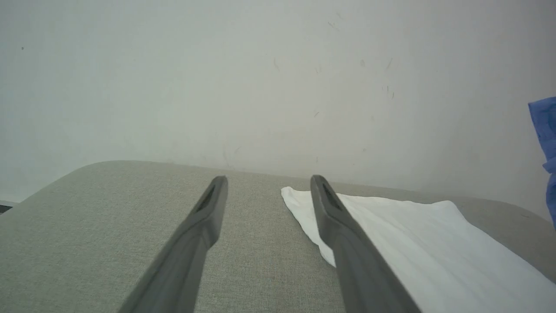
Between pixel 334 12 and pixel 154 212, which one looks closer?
pixel 154 212

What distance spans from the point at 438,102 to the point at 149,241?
0.686 metres

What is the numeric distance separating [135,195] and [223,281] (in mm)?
232

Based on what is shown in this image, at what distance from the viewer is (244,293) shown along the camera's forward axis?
21.7 centimetres

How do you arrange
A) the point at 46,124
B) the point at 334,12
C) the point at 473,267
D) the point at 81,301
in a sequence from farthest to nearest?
the point at 46,124 → the point at 334,12 → the point at 473,267 → the point at 81,301

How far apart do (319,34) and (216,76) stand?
0.880ft

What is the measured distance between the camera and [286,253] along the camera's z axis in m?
0.261

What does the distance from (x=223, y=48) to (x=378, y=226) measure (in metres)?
0.494

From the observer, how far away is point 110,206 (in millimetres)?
327

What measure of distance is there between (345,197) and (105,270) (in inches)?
13.76

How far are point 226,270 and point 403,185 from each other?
0.597 metres

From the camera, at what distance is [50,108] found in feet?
1.922

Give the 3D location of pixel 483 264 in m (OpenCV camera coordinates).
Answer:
(0.264, 0.145, 0.255)

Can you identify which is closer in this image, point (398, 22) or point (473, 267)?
point (473, 267)

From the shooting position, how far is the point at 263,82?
53.8 centimetres

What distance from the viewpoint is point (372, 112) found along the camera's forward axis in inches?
21.92

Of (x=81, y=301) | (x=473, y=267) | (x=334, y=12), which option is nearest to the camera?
(x=81, y=301)

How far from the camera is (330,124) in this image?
1.882 ft

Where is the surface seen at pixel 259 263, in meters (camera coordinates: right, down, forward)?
(-0.019, 0.132, 0.248)

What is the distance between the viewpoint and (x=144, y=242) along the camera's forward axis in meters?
0.267

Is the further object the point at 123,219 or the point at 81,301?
the point at 123,219

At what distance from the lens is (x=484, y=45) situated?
0.490 meters

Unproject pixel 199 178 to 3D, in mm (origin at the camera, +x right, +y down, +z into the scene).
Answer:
(-150, 55, 415)
